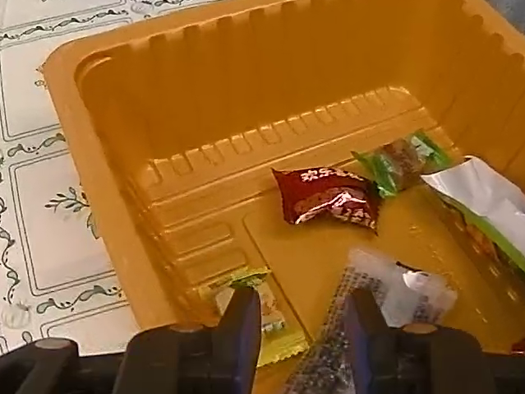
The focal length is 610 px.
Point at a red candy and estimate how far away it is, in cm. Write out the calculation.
Position in the image: (321, 190)
Endpoints: (280, 193), (376, 200)
Size in the image = sqrt((376 - 280)^2 + (200 - 193)^2) = 96 px
True size: about 4.3 cm
Distance from the camera = focal length * true size / size in the image = 610 * 4.3 / 96 = 27.3 cm
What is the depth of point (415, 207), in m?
0.292
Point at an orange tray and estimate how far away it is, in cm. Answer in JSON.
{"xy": [180, 112], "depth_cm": 28.2}
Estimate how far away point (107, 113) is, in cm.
25.8
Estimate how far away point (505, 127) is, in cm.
29.4
